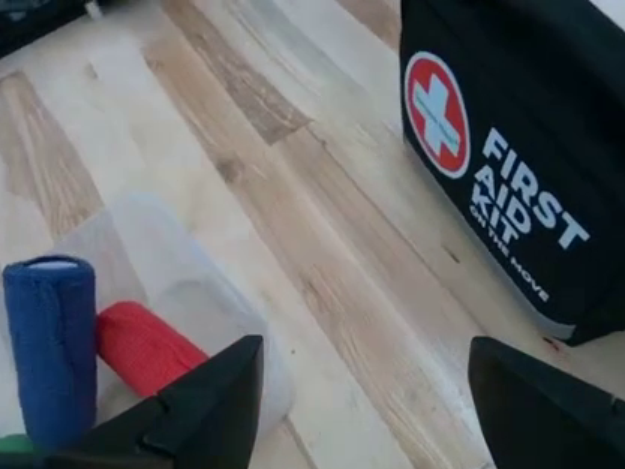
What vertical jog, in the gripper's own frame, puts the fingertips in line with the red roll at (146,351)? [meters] 0.077 m down
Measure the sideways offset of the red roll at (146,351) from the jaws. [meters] 0.107 m to the left
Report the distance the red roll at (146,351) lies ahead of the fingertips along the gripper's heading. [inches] 5.4 in
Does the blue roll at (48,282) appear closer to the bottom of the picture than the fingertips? No
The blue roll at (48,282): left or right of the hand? Left
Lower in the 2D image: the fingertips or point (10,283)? The fingertips
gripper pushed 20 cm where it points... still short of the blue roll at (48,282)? No
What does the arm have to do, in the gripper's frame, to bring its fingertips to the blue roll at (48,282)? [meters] 0.143 m to the left, then 0.031 m down, then 0.121 m forward
